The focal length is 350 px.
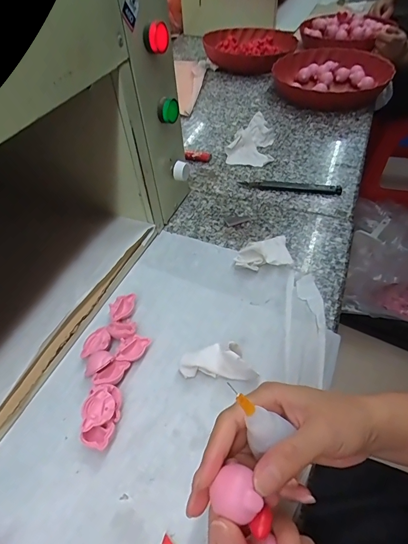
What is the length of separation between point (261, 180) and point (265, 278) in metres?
0.22

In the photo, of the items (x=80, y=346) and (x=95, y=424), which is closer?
(x=95, y=424)

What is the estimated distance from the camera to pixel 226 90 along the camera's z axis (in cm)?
83.1

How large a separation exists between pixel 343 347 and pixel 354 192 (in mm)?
888

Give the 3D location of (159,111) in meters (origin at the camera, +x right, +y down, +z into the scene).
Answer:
(-0.052, -0.187, 0.404)

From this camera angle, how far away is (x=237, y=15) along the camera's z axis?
3.418 feet

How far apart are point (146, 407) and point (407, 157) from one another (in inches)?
81.19

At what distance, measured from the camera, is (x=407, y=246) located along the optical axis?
122.4 centimetres

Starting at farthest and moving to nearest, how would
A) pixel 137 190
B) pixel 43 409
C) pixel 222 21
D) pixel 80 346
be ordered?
pixel 222 21
pixel 137 190
pixel 80 346
pixel 43 409

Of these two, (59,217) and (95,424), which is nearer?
(95,424)

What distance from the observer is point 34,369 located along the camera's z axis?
1.100 feet

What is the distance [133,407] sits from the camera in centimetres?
32.3

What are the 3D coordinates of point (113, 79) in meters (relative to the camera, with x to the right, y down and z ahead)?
(-0.088, -0.187, 0.336)

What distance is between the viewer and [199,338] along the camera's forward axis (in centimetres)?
37.1

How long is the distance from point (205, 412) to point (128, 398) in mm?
74

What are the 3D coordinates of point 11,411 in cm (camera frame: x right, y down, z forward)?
(-17.6, 12.8, 31.6)

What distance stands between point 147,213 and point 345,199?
30.0 cm

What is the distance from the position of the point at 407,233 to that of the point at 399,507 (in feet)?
3.70

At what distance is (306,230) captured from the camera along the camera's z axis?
47.8 cm

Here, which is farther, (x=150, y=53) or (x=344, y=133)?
(x=344, y=133)

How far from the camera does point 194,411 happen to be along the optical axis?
319 mm

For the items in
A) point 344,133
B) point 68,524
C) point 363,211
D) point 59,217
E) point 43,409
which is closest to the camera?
point 68,524

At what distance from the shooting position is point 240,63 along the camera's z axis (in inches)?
34.26
